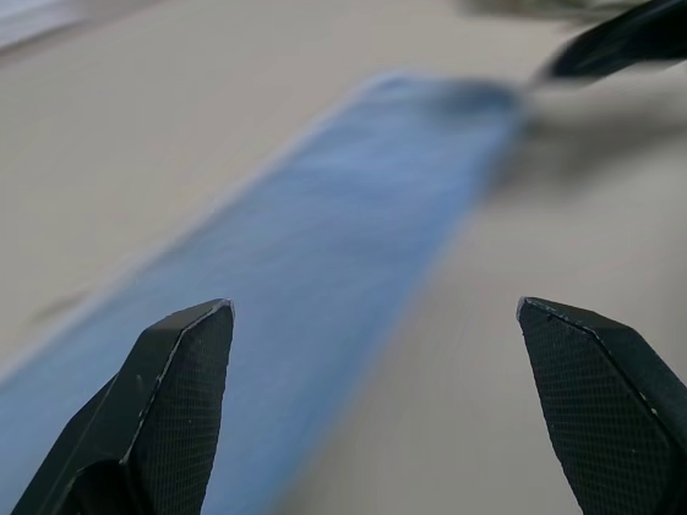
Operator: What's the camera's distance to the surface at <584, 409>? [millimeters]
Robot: 78 millimeters.
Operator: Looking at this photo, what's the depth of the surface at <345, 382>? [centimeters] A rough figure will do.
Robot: Around 17 centimeters.
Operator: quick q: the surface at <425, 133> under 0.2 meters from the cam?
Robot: no
